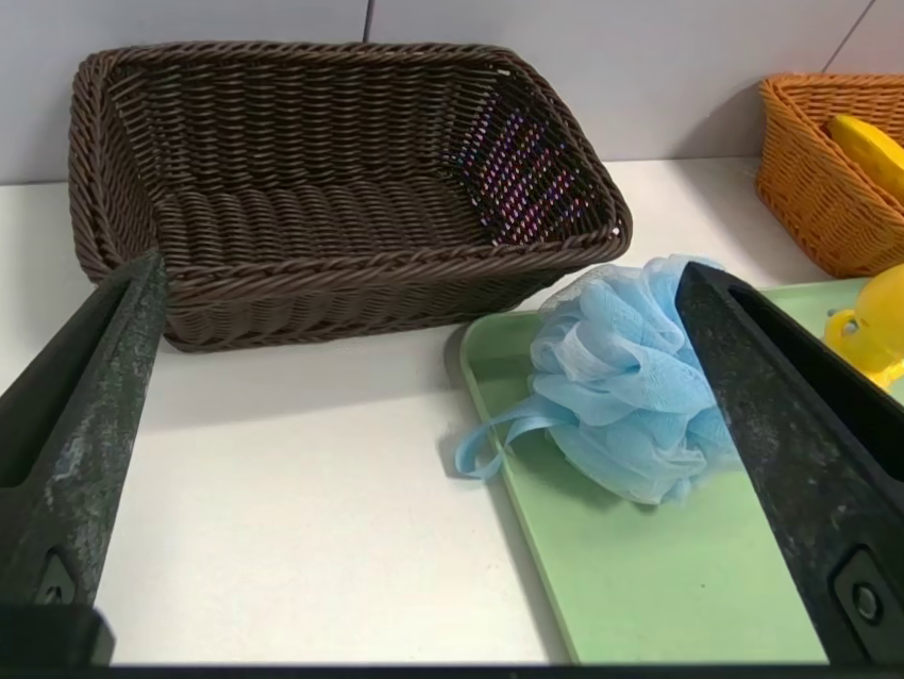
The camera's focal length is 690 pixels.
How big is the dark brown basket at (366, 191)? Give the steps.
Physical size ≈ 29.6 cm
Edges: (72, 207), (599, 162)
Size in the image = sqrt((599 - 72)^2 + (207 - 162)^2) = 529 px
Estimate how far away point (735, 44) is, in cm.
52.6
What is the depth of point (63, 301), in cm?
41.6
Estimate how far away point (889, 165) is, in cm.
55.9
